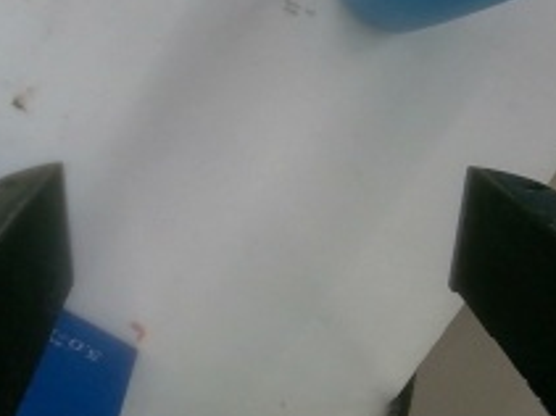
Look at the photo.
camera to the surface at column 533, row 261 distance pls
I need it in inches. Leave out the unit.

3.7

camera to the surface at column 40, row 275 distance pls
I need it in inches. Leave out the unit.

3.6

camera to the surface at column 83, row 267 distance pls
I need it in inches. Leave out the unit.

11.7

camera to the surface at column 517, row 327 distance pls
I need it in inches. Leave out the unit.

3.8

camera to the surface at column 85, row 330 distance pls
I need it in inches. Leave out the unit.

11.5

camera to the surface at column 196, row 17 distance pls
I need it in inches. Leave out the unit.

10.8

